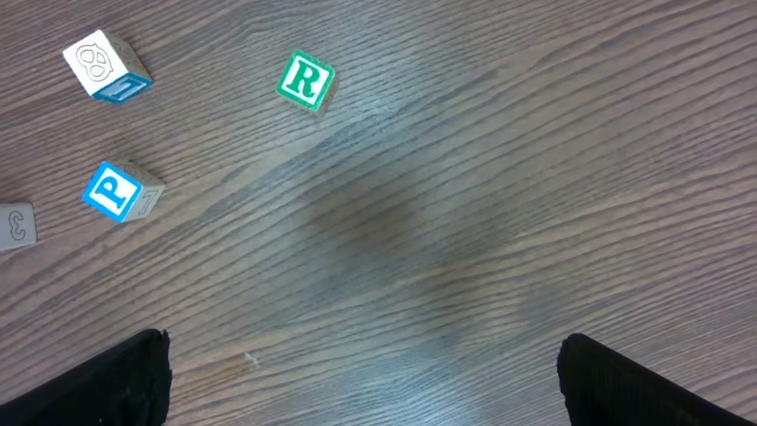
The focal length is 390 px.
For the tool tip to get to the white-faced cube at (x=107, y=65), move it 6.5 inches left, 2.2 inches up and 6.9 inches forward.
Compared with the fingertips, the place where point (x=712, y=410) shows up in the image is lower.
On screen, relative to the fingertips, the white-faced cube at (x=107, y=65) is higher.
